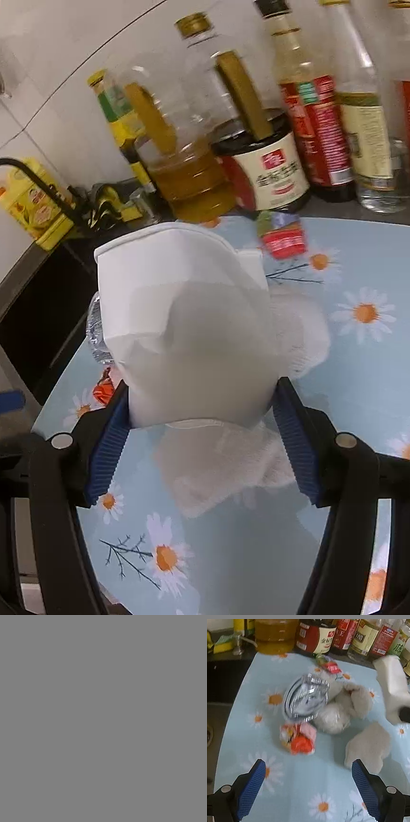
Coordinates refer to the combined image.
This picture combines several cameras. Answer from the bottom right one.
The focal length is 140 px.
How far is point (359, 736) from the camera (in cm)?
19.8
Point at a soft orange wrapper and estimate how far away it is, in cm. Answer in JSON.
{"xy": [299, 738], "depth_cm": 18.4}
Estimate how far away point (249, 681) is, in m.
0.27
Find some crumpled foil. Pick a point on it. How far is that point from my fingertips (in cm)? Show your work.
Where the fingertips would meet: at (309, 762), depth ≈ 13.1 cm
Crumpled foil: at (306, 697), depth ≈ 17.2 cm
Ahead = object depth - fingertip depth = 17.2 - 13.1 = 4.1 cm
Right of the fingertips ≈ -0.4 cm
Down from the fingertips ≈ -7.0 cm
Total distance = √(ahead² + right² + down²) = √(4.1² + (-0.4)² + (-7.0)²) = 8.1 cm
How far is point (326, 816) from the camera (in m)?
0.17
